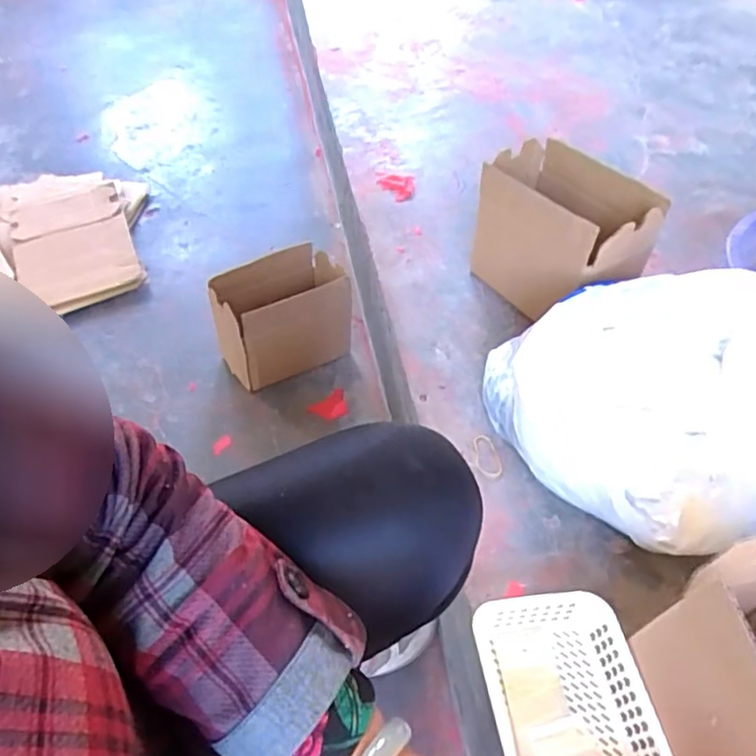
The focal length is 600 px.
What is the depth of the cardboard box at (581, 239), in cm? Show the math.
Edges: (480, 178), (647, 264)
Actual size ≈ 24.9 cm
Size in the image = √((647 - 480)² + (264 - 178)²) = 188 px
Depth = focal length × actual size / size in the image = 600 × 24.9 / 188 = 79.5 cm
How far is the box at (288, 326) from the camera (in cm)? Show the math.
Edges: (217, 341), (351, 287)
Actual size ≈ 24.5 cm
Size in the image = √((351 - 217)² + (341 - 287)²) = 144 px
Depth = focal length × actual size / size in the image = 600 × 24.5 / 144 = 102.1 cm
